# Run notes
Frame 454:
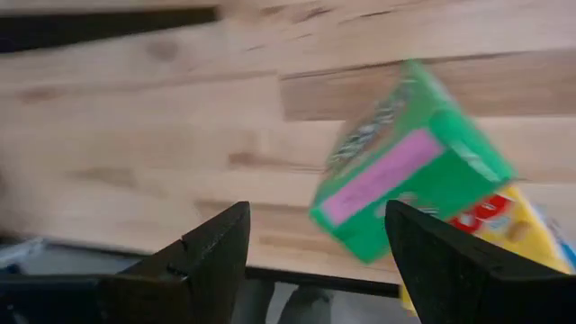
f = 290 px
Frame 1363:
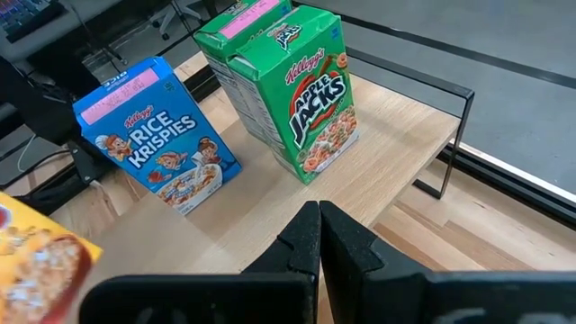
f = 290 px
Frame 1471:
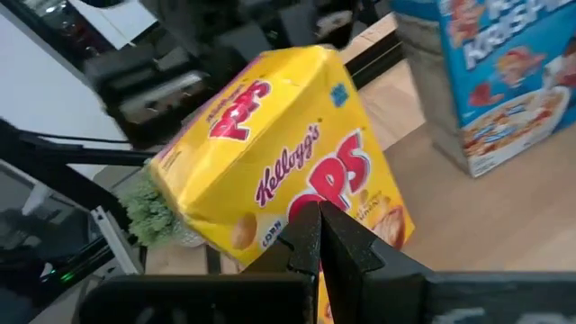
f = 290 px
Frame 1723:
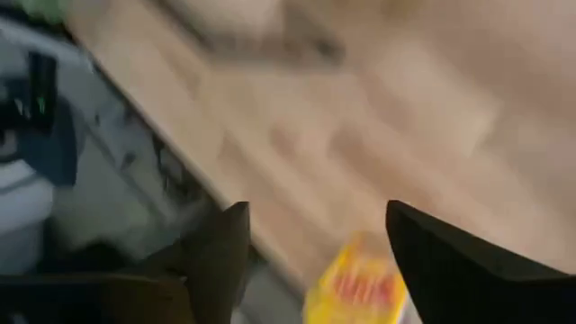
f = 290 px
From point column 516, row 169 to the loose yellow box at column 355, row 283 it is 17.1 cm.
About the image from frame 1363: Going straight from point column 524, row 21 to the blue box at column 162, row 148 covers 226.1 cm.
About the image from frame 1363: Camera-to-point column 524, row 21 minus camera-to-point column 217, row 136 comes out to 146.7 cm.
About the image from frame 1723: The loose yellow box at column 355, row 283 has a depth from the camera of 27.4 cm.
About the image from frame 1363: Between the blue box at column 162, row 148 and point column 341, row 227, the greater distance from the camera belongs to the blue box at column 162, row 148.
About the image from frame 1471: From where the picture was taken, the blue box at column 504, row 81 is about 13.3 cm away.
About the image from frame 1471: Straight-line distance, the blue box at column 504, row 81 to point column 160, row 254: 55.4 cm.
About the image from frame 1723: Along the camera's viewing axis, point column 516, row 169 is 24.2 cm out.
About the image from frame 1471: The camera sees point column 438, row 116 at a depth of 16.1 cm.
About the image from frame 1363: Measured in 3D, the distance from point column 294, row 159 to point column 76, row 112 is 15.6 cm.
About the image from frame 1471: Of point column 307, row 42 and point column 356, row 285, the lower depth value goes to point column 356, row 285.
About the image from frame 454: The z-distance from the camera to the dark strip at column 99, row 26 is 25.5 cm.
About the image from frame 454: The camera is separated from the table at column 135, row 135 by 30.6 cm.
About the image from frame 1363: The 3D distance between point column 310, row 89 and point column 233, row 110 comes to 41.3 cm.
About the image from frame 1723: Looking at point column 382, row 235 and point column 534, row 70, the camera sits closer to point column 534, row 70.
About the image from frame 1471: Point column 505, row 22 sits 11.7 cm from the camera.
